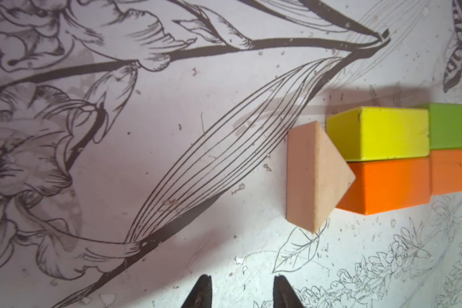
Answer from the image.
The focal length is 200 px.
* **the green brick at (455, 121) approach-axis distance ahead of gripper:** 8.1 centimetres
* **camera depth of the yellow brick at (370, 133):** 11.8 centimetres
* **Camera frame vertical offset sign from the tool axis for the green brick at (455, 121):** Up
